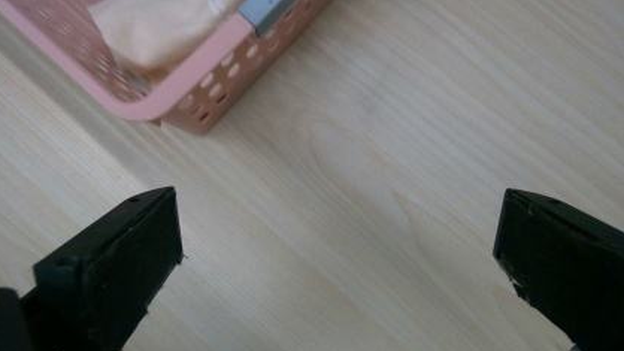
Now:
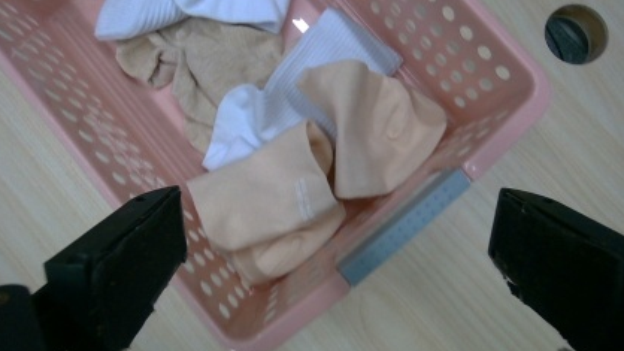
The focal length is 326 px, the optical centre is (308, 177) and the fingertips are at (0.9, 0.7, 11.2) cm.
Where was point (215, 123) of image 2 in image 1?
out of view
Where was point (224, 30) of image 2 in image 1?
out of view
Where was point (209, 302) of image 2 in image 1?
[106, 83]
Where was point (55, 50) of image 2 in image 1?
out of view
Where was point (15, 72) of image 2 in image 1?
out of view
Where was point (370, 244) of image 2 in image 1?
out of view
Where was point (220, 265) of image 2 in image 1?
[132, 80]
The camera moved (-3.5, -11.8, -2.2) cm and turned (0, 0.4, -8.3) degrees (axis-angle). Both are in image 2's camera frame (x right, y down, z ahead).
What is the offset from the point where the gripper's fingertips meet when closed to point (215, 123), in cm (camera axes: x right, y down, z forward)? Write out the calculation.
Match in image 1: out of view, so can't triangulate
Estimated depth: about 22.4 cm
Right of the camera = (x - centre x) * depth / focal length = (215 - 308) * 22.4 / 326 = -6.4 cm
Down from the camera = (y - centre y) * depth / focal length = (123 - 177) * 22.4 / 326 = -3.7 cm
From the fingertips = (right, down, depth) - fingertips = (-6.4, -3.7, 22.4) - (0.9, 0.7, 11.2) = (-7.3, -4.4, 11.2) cm
Between the fingers? no
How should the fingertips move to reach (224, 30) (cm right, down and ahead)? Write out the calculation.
Match in image 1: out of view, so can't triangulate
Estimated depth: about 23.1 cm
Right of the camera = (x - centre x) * depth / focal length = (224 - 308) * 23.1 / 326 = -6.0 cm
Down from the camera = (y - centre y) * depth / focal length = (30 - 177) * 23.1 / 326 = -10.4 cm
From the fingertips = (right, down, depth) - fingertips = (-6.0, -10.4, 23.1) - (0.9, 0.7, 11.2) = (-6.9, -11.1, 11.9) cm
Between the fingers? no
